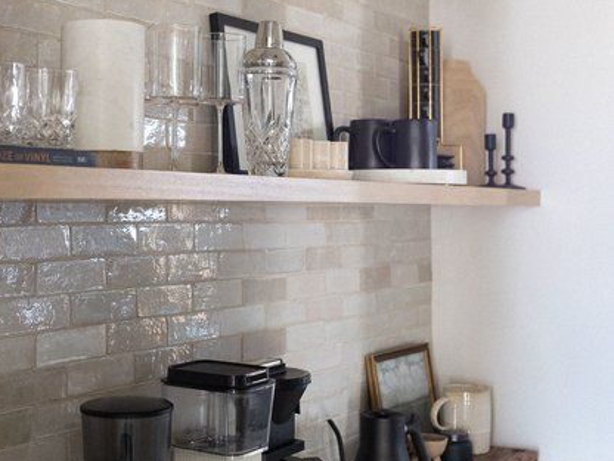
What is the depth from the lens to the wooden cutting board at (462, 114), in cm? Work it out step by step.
Edges: (469, 63), (469, 183)
Actual size parallel to the image plane: about 31.7 cm
Apparent size = 183 - 63 = 120 px
Focal length: about 1070 px
Distance = focal length * actual size / apparent size = 1070 * 31.7 / 120 = 282.7 cm
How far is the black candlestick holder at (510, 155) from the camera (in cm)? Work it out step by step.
Edges: (505, 111), (511, 189)
Actual size parallel to the image plane: about 20.4 cm
Apparent size = sqrt((511 - 505)^2 + (189 - 111)^2) = 78 px
Distance = focal length * actual size / apparent size = 1070 * 20.4 / 78 = 279.8 cm
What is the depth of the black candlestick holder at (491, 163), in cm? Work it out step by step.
Edges: (490, 132), (491, 187)
Actual size parallel to the image plane: about 14.3 cm
Apparent size = sqrt((491 - 490)^2 + (187 - 132)^2) = 55 px
Distance = focal length * actual size / apparent size = 1070 * 14.3 / 55 = 278.2 cm
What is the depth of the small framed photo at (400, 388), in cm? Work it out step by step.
Edges: (423, 343), (423, 433)
Actual size parallel to the image plane: about 23.1 cm
Apparent size = 433 - 343 = 90 px
Distance = focal length * actual size / apparent size = 1070 * 23.1 / 90 = 274.6 cm
